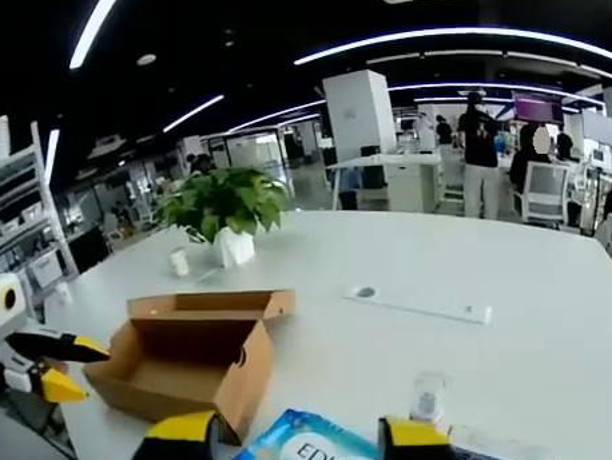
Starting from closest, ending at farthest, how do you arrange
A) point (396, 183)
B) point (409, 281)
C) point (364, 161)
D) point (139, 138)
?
point (409, 281), point (396, 183), point (364, 161), point (139, 138)

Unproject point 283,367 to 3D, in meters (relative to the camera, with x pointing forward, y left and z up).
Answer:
(0.390, 0.033, -0.207)

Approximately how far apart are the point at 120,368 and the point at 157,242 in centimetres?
120.3

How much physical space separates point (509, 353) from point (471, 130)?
2.55 m

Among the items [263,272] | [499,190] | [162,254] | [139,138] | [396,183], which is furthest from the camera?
[139,138]

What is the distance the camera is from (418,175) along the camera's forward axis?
2.97m

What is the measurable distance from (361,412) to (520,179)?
2.59m

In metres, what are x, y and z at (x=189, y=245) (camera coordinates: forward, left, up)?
(1.212, 0.533, -0.056)

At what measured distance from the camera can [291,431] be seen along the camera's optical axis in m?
0.24

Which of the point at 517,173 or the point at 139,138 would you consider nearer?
the point at 517,173

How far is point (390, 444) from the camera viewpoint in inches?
2.82

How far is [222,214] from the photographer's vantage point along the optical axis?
0.75 metres

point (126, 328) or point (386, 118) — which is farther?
point (386, 118)

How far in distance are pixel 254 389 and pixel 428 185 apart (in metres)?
3.24

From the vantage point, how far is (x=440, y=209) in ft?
10.07

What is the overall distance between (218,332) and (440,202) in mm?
3204

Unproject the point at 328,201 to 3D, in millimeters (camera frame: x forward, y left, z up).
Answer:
(4789, -374, 494)

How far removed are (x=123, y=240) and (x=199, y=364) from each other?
197.68 inches

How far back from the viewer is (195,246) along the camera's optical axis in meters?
1.15

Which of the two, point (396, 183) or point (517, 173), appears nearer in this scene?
point (517, 173)

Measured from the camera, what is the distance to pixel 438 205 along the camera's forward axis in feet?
10.17

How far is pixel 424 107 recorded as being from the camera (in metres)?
5.83

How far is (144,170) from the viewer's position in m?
5.39
